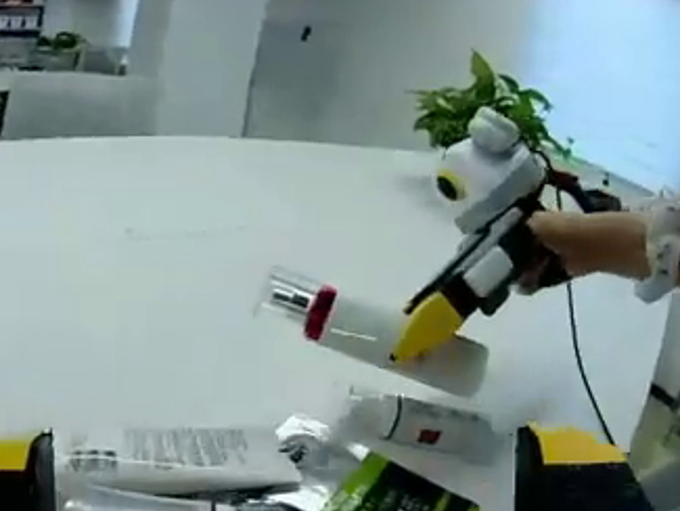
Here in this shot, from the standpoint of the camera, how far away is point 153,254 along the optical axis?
19.43 inches

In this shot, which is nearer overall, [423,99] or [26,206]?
[26,206]

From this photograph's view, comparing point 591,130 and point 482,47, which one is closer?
point 591,130

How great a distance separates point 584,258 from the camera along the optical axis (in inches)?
12.28

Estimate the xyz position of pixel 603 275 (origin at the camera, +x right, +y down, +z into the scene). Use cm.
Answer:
(60.5, 4.7, 87.8)

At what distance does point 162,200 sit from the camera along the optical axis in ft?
2.150

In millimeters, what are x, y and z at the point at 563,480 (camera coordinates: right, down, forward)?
(50, 47, 77)

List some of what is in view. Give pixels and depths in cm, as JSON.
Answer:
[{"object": "long white tube", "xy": [178, 459], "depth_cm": 22.9}, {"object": "potted plant", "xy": [480, 91], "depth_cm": 100.6}, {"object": "small tube", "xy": [417, 419], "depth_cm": 31.2}, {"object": "white table", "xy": [19, 256], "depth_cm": 40.2}]

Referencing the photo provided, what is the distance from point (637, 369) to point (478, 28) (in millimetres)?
2235

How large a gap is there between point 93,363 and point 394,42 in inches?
107.62

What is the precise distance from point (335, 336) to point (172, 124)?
106.32 inches

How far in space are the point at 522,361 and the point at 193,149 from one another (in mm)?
865

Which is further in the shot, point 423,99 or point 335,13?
point 335,13

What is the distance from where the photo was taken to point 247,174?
89.2cm

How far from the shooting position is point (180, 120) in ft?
8.669

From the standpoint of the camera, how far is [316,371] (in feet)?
1.248

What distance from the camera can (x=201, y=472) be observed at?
0.228 m

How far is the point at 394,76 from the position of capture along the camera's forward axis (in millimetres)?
2620
